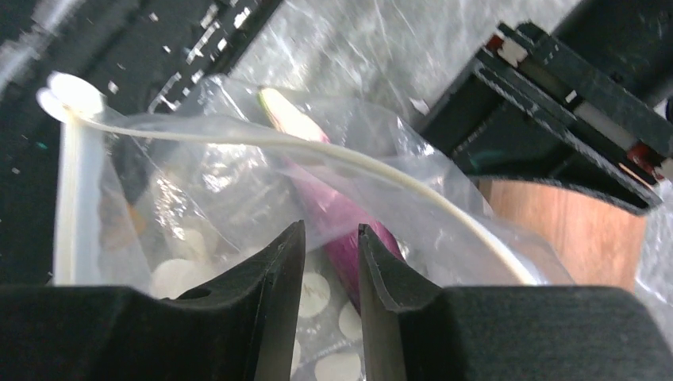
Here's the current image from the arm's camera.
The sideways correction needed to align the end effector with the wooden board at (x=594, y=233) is 9.6 inches to the right.
